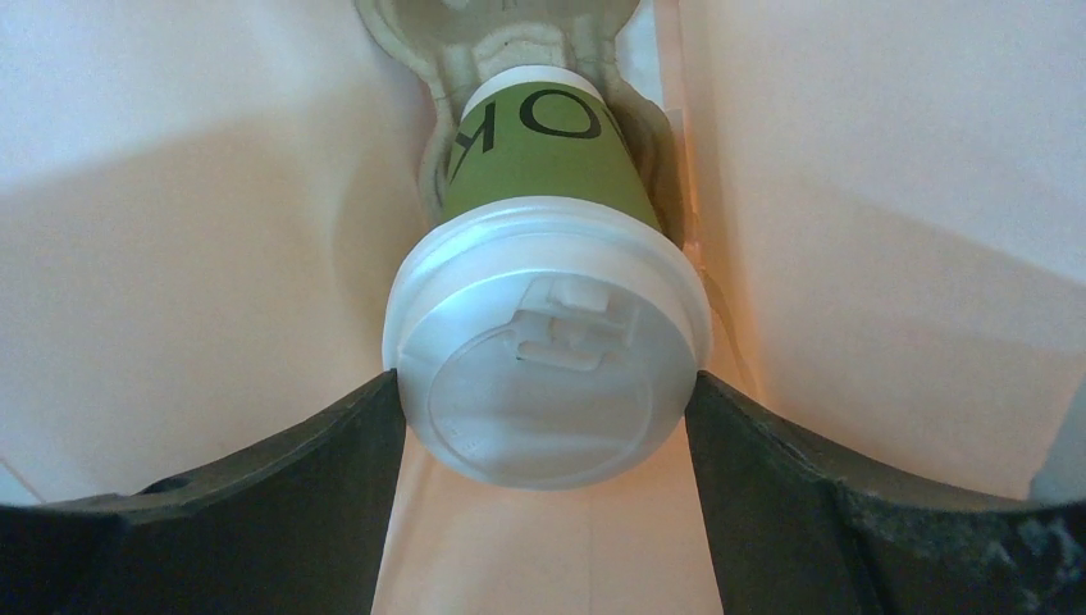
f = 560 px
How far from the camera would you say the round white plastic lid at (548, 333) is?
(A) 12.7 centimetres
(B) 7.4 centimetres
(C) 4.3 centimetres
(A) 12.7 centimetres
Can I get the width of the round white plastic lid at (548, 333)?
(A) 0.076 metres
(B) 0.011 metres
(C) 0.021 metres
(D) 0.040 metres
(A) 0.076 metres
